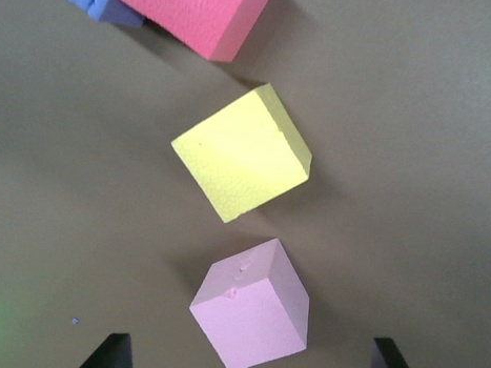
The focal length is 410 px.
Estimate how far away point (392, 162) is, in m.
0.288
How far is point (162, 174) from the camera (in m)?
0.309
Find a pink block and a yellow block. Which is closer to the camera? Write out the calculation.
Pink block: pixel (251, 306), depth ≈ 26.7 cm
Yellow block: pixel (241, 152), depth ≈ 23.3 cm
Comparison: 23.3 < 26.7
Closer: yellow block
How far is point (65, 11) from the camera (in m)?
0.277
